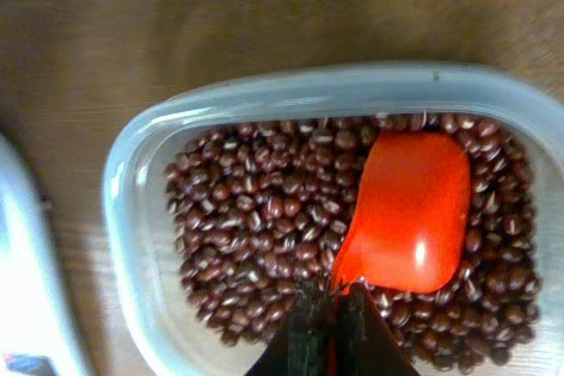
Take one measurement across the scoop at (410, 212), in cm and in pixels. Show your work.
True span ≈ 3.5 cm
Edge pixels: (358, 204), (465, 221)
Apparent span = sqrt((465 - 358)^2 + (221 - 204)^2) = 108 px
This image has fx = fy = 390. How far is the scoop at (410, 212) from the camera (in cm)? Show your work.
Depth = focal length * true span / apparent span = 390 * 3.5 / 108 = 12.6 cm
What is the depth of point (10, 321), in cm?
26.1
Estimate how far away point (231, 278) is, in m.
0.153
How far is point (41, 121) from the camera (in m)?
0.245
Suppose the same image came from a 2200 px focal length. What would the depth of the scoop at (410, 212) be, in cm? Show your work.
Depth = focal length * true span / apparent span = 2200 * 3.5 / 108 = 71.3 cm
